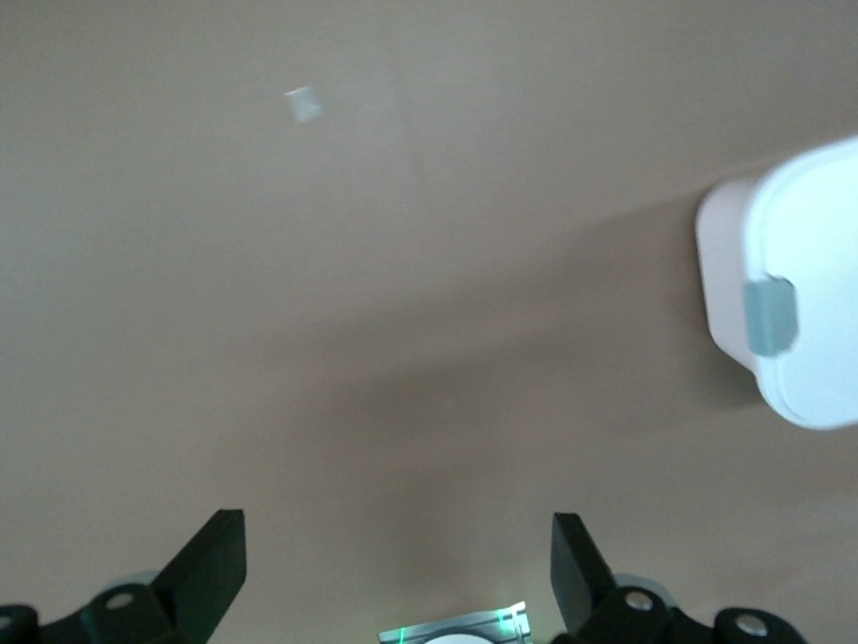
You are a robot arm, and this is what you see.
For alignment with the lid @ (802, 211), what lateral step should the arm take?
right 0.298 m

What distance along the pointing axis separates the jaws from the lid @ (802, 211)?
about 0.251 m

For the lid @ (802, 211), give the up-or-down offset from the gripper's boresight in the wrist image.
up 0.132 m

